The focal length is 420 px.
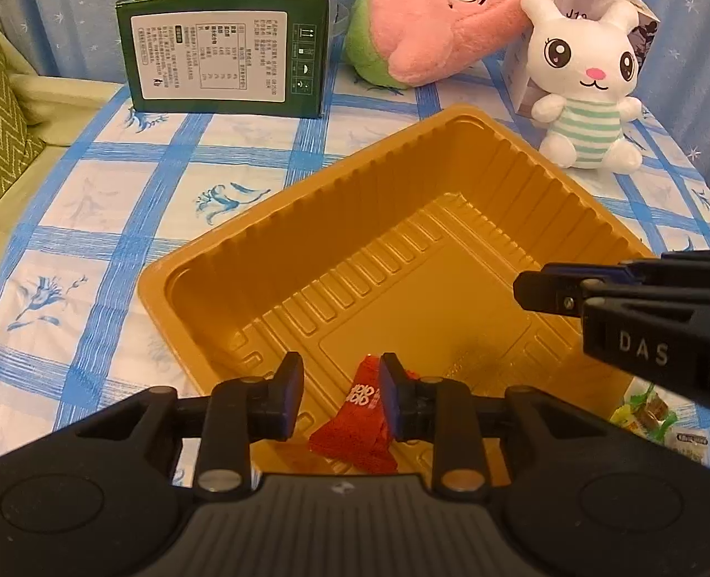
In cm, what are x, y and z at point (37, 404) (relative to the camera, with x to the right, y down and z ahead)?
(-20.1, 7.9, 20.1)

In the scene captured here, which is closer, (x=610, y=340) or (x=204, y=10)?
(x=610, y=340)

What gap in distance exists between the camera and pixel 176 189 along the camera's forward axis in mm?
310

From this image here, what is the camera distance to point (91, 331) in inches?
9.26

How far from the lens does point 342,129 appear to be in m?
0.378

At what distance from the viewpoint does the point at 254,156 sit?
13.44 inches

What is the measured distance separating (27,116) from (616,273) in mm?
1226

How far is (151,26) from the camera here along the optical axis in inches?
11.42

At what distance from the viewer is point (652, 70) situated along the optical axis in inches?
20.19

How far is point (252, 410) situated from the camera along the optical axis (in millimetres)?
94

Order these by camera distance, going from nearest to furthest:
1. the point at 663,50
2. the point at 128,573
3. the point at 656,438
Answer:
the point at 128,573
the point at 656,438
the point at 663,50

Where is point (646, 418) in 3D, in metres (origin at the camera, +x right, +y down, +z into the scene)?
(0.211, 0.098, 0.236)

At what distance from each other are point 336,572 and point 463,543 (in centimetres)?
1.8

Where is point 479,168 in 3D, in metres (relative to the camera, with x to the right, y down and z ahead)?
(0.099, -0.093, 0.306)

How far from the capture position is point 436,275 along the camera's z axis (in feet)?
0.947

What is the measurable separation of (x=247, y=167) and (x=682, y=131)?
76.0cm

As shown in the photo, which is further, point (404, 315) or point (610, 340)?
point (404, 315)

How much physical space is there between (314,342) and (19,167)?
0.975 metres

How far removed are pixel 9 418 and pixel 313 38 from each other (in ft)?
1.242

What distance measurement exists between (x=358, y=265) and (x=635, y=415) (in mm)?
234

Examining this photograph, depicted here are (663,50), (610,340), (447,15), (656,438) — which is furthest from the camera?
(663,50)

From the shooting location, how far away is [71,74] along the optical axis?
0.822 m

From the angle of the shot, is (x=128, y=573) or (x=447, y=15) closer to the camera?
(x=128, y=573)
